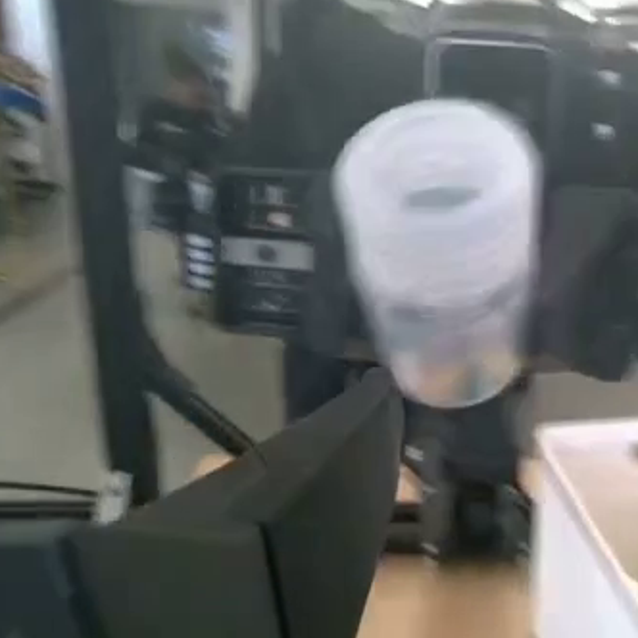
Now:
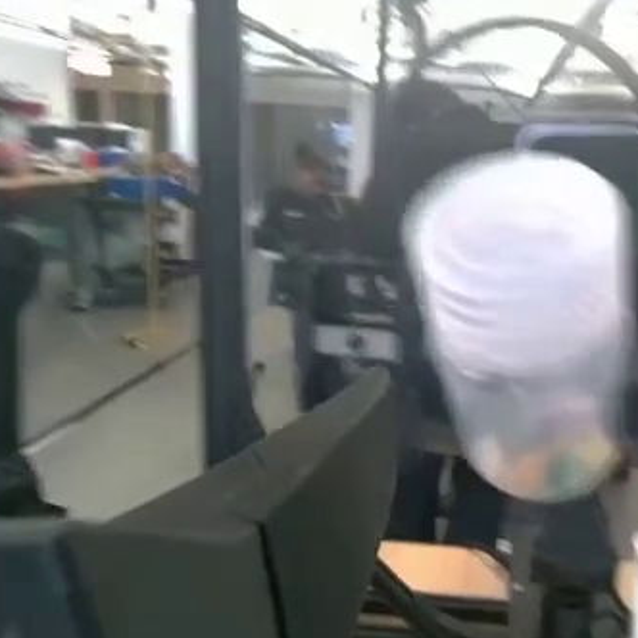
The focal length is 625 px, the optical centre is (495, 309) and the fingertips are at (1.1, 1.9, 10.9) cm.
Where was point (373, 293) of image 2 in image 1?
[279, 202]
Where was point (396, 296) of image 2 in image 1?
[303, 206]
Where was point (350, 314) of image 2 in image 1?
[258, 225]
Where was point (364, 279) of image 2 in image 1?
[267, 190]
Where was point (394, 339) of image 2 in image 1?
[308, 249]
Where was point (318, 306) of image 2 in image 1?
[223, 218]
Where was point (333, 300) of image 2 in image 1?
[238, 211]
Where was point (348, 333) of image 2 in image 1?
[258, 244]
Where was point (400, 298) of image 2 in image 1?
[308, 209]
